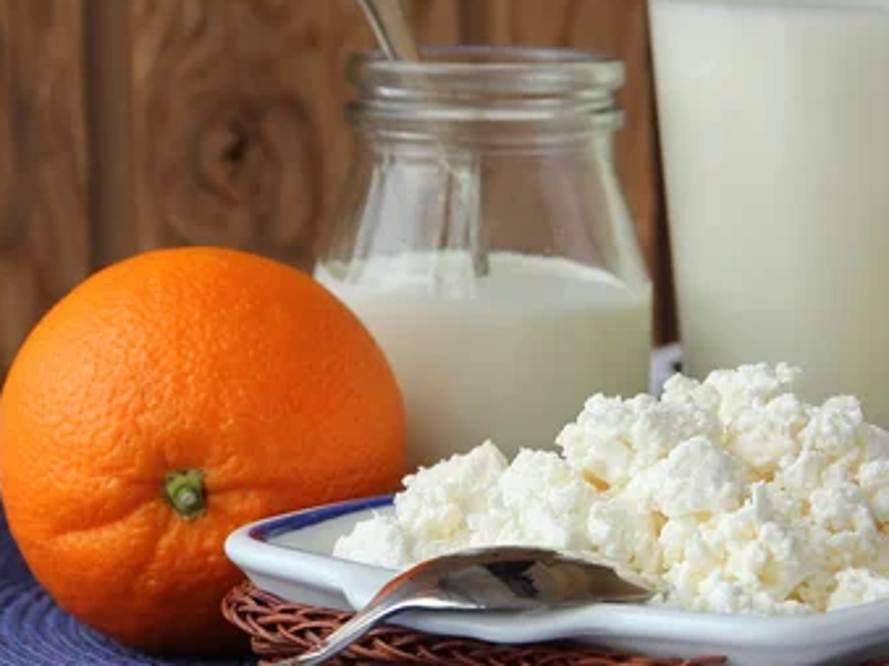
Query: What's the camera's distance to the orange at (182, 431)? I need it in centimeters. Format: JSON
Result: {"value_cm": 67.6}
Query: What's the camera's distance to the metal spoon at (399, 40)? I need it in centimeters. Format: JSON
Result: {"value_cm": 79.8}
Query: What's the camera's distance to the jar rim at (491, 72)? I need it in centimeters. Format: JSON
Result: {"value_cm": 76.3}
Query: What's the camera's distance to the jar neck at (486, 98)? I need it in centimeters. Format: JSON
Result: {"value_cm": 76.5}
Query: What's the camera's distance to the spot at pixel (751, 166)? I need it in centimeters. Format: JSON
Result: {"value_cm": 77.1}
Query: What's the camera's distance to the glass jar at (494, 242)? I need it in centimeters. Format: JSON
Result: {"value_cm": 76.7}
